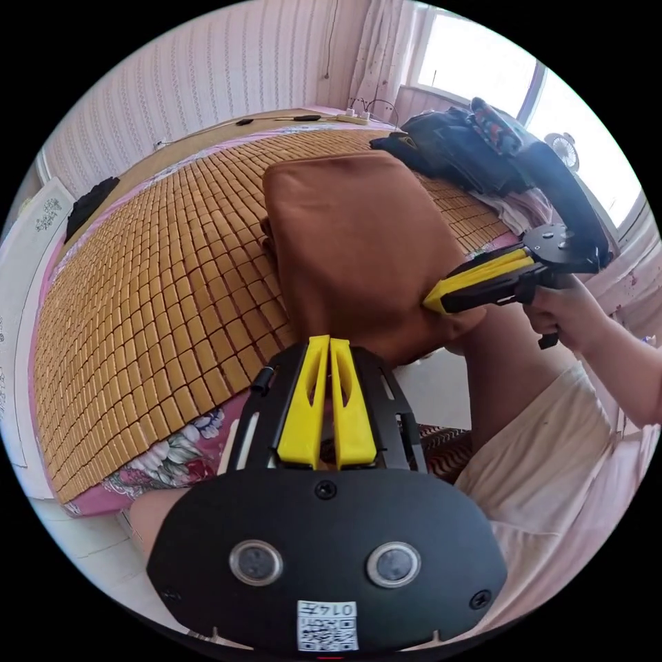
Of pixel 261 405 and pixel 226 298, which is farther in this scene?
pixel 226 298

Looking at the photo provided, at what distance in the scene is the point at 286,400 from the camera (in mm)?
78

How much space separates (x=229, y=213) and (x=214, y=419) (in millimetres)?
354

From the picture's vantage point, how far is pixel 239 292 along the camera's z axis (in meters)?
0.232

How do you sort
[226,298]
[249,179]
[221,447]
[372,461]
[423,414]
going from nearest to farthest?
1. [372,461]
2. [221,447]
3. [226,298]
4. [249,179]
5. [423,414]

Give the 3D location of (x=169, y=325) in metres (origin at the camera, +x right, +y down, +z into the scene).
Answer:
(-0.226, -0.017, 0.210)

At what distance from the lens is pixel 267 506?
40 millimetres

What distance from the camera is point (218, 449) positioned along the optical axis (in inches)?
6.95

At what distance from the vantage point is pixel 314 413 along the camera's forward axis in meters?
0.075

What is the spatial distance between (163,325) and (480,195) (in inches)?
32.42

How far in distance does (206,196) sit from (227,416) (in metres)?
0.460

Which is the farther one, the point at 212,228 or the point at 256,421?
the point at 212,228

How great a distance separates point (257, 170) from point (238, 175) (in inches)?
1.98

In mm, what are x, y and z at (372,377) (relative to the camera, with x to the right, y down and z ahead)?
(19, 19, 92)

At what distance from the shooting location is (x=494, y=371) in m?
0.247

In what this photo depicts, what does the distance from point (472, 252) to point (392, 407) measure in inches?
15.36

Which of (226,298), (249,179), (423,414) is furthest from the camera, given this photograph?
(423,414)

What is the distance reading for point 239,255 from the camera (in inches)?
10.01

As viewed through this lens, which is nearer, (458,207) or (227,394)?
(227,394)

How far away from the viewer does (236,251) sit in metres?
0.257

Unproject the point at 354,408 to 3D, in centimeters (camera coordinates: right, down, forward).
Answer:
(0.9, 3.0, 7.7)

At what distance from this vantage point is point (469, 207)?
0.385m

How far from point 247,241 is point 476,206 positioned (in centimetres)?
62.1
